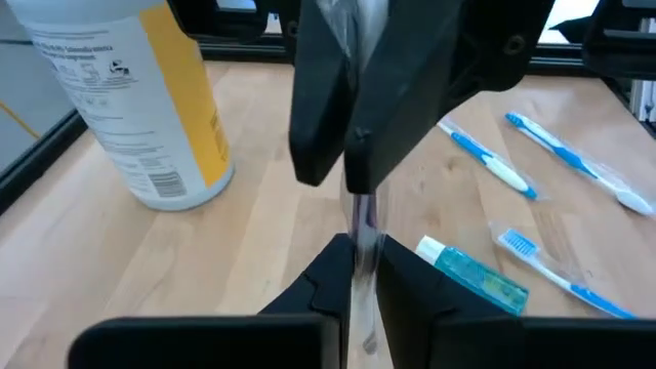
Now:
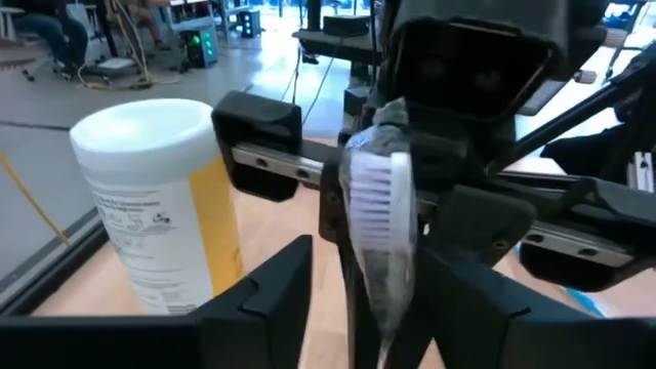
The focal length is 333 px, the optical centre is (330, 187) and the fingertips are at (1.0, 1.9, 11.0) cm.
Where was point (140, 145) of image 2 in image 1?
out of view
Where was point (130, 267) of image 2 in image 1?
[100, 131]
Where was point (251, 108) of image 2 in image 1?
out of view
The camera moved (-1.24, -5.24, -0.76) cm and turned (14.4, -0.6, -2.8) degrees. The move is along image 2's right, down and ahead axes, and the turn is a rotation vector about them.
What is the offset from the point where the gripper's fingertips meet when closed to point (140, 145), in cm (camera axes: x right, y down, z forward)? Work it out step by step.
In image 1: out of view, so can't triangulate
Depth by eye ≈ 22.1 cm
Right of the camera = (x − centre x) × depth / focal length = (140 − 330) × 22.1 / 333 = -12.6 cm
Down from the camera = (y − centre y) × depth / focal length = (145 − 187) × 22.1 / 333 = -2.8 cm
Offset = (right, down, depth) − fingertips = (-12.6, -2.8, 22.1) − (1.0, 1.9, 11.0) = (-13.6, -4.7, 11.1) cm
Would closing now pinch that exact spot? no
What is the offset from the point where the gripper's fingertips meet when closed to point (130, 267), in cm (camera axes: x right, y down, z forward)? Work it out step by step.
In image 1: (100, 131)
Lens distortion: small
Corrected for the turn = (100, 131) rotated by (-14.4, 0.6, 2.8) degrees = (109, 204)
Shift in y = 204 − 267 = -63 px
Pixels from centre = 204 − 187 = 17 px
Depth = (focal length × move down − pixels from centre × move ahead) / shift = (333 × (-5.24) − 17 × (-0.76)) / (-63) = (-1744.92 − (-12.92)) / (-63) = -1732 / (-63) = 27.5 cm
Right of the camera ≈ -16.7 cm
Down from the camera ≈ 6.6 cm
Offset = (right, down, depth) − fingertips = (-16.7, 6.6, 27.5) − (1.0, 1.9, 11.0) = (-17.7, 4.7, 16.5) cm
Would closing now pinch that exact spot? no
